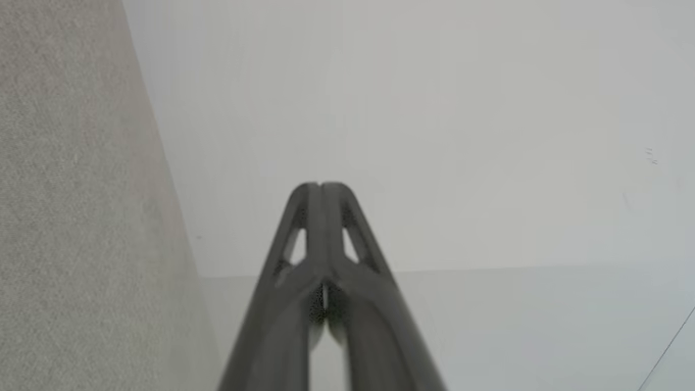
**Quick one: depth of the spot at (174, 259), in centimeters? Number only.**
44.4

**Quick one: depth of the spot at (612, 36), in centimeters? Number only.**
48.2

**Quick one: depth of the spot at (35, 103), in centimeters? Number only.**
22.7

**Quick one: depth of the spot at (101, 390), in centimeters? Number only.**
29.9

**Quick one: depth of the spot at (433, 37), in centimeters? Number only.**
48.1

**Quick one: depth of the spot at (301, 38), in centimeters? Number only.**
47.4

